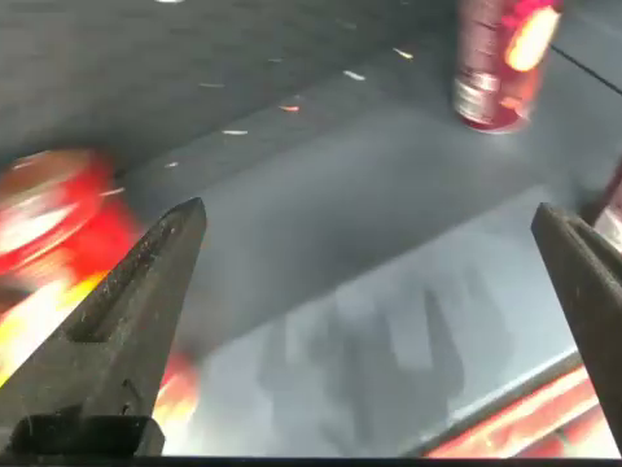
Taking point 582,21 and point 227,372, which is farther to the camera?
point 582,21

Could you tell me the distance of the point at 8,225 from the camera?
0.296 metres

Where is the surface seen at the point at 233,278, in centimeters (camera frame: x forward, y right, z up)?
(35.9, -6.2, -3.7)

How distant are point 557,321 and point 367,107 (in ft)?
0.867

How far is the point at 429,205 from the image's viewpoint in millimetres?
356

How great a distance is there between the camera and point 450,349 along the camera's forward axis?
0.286m

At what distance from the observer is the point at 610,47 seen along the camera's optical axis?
42.0 cm

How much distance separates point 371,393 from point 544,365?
0.114 m

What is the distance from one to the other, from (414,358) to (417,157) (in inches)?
7.33

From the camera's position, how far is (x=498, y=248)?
32.1 centimetres

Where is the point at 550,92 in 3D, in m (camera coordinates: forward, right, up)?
(0.401, 0.232, 0.136)

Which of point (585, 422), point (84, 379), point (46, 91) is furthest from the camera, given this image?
point (46, 91)

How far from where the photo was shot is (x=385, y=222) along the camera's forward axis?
35.6cm

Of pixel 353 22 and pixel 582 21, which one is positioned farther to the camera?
pixel 582 21

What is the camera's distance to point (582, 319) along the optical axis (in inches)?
3.76

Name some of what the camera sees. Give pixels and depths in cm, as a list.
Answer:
- back can [498, 65]: 32.9 cm

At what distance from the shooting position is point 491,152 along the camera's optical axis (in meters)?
0.375

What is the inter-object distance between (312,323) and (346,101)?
8.71 inches
